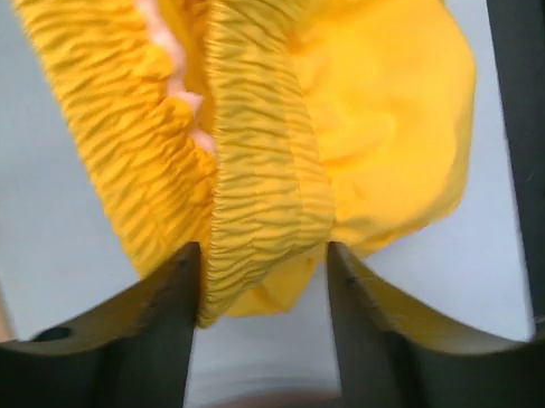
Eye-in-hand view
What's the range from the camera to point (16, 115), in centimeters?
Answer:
Estimated at 35.1 cm.
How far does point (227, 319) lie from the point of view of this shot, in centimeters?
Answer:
Somewhere near 34.2 cm.
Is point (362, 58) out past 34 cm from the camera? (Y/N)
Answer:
N.
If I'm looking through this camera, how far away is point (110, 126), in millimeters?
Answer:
Estimated at 152 mm.
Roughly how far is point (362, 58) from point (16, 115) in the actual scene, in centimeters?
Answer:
About 29.8 cm.
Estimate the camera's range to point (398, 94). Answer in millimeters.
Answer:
Approximately 181 mm.
